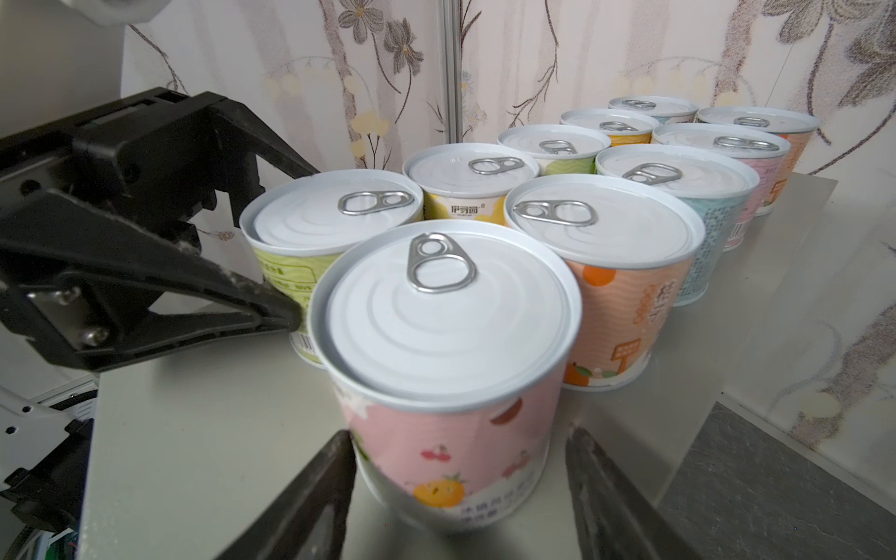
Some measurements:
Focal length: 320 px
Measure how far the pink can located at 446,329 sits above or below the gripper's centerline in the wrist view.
It's 0.04 meters up.
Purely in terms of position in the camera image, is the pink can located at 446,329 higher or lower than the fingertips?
The pink can located at 446,329 is higher in the camera image.
